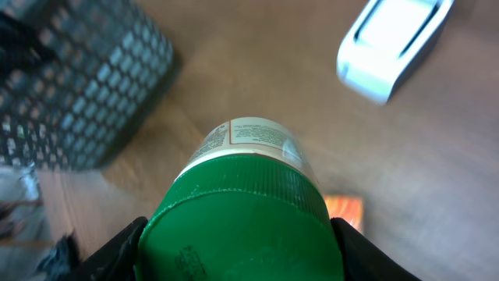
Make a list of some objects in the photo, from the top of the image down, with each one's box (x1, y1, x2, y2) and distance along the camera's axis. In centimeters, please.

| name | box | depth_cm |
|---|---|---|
| white plastic device | [337, 0, 454, 105] | 31.1 |
| gray plastic basket | [0, 0, 175, 170] | 45.4 |
| orange box | [324, 196, 363, 233] | 30.8 |

